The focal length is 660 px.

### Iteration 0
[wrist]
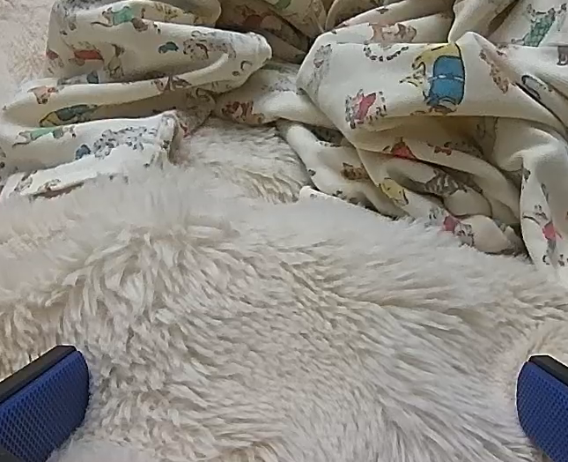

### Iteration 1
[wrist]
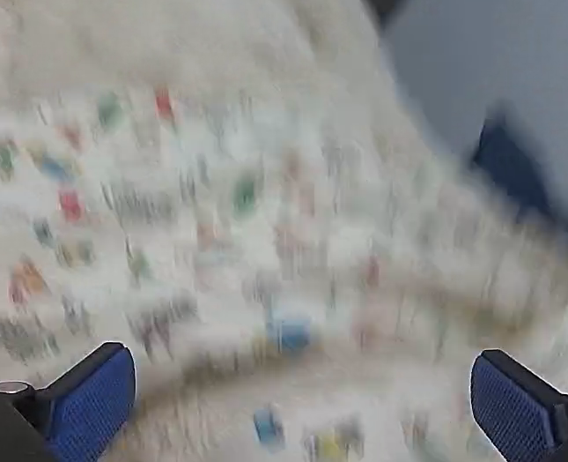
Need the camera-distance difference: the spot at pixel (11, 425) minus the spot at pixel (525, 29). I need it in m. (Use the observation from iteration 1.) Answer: -1.886
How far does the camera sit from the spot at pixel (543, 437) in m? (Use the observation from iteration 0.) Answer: 0.123
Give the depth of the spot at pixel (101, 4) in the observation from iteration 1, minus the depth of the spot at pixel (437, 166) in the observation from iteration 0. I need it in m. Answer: 0.288
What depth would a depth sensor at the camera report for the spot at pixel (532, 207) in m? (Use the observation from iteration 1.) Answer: 1.444
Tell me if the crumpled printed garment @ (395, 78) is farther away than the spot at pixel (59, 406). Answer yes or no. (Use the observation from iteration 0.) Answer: yes
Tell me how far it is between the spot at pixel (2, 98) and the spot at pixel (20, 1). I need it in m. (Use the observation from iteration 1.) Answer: 0.126
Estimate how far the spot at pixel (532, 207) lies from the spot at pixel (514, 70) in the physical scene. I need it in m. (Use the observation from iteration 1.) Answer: 0.728
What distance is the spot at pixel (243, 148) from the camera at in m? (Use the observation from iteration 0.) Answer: 0.254
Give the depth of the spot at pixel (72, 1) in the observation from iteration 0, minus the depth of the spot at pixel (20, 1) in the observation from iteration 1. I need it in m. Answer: -0.204
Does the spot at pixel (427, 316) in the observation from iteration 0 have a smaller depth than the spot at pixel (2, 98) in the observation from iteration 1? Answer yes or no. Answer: yes
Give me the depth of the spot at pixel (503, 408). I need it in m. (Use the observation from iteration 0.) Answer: 0.138
